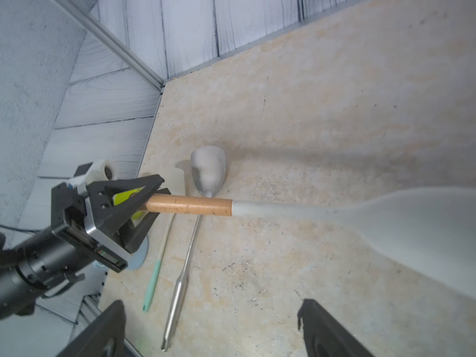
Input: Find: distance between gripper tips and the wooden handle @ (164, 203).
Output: 139 mm
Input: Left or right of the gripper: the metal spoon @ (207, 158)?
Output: Left
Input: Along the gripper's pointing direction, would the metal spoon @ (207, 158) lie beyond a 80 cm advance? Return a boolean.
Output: False
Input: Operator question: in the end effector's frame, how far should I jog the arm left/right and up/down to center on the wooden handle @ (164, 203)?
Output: Left: 57 mm; down: 22 mm
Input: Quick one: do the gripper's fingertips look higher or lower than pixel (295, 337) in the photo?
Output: Higher
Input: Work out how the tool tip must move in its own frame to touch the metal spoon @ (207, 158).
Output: Left: 19 mm; down: 47 mm; forward: 348 mm
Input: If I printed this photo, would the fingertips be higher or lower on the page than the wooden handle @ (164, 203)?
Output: Lower
